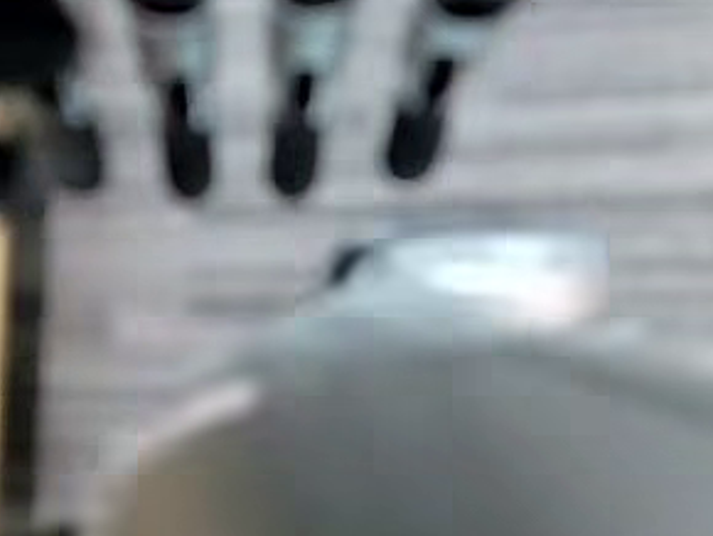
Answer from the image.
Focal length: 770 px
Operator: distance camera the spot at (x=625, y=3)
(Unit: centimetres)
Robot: Close to 64.4 centimetres.
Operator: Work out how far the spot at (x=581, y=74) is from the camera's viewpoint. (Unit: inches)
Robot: About 25.2 inches.
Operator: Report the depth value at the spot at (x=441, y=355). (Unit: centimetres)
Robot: Maybe 13.0 centimetres.
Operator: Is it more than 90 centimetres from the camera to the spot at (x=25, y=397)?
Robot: no
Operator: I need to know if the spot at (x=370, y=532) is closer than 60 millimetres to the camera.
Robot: no
